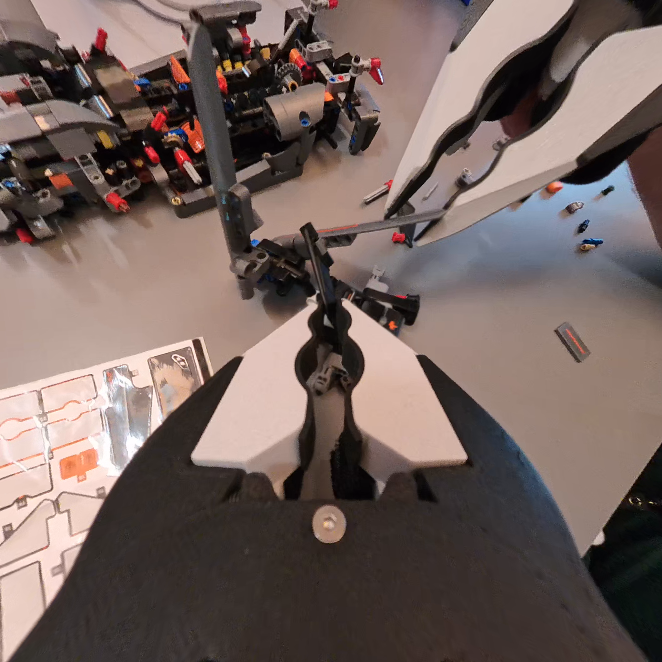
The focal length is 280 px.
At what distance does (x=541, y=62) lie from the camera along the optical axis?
0.401 ft

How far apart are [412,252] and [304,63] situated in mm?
177

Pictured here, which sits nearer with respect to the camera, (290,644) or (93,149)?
(290,644)

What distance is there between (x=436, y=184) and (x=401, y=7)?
0.265 metres

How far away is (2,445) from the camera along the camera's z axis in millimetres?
133

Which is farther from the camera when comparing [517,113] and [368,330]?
[517,113]

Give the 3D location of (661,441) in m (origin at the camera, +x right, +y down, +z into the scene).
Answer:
(0.270, 0.090, 0.226)

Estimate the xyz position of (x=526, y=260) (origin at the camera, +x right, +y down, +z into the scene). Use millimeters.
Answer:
(179, -64, 254)

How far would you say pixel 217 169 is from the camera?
0.334 ft

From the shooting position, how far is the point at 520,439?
0.199 metres

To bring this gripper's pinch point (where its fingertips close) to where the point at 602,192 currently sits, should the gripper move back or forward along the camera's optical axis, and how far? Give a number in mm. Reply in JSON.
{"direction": "forward", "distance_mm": 160}

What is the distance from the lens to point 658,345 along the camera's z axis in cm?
25.9

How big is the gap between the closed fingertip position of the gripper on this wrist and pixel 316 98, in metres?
0.145

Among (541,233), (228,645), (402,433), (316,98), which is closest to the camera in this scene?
(228,645)

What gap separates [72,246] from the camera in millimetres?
168

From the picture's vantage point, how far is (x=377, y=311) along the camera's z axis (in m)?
0.179

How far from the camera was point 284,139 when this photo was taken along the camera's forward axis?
18.8 centimetres

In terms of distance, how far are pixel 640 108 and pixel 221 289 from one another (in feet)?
0.673

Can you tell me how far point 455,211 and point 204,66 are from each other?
105mm

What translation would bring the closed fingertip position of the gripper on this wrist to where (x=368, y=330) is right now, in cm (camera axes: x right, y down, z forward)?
(1.5, 1.5, -4.4)

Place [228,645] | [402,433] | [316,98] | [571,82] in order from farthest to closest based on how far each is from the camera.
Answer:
[316,98]
[571,82]
[402,433]
[228,645]

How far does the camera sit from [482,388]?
8.02 inches

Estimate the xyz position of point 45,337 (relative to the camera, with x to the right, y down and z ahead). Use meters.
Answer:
(-0.155, 0.004, 0.151)

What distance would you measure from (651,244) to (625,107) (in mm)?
320

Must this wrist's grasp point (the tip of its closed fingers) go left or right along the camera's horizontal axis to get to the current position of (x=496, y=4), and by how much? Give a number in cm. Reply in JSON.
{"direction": "right", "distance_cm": 6.3}

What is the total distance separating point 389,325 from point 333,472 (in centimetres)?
9.6

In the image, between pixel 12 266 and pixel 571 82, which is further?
pixel 12 266
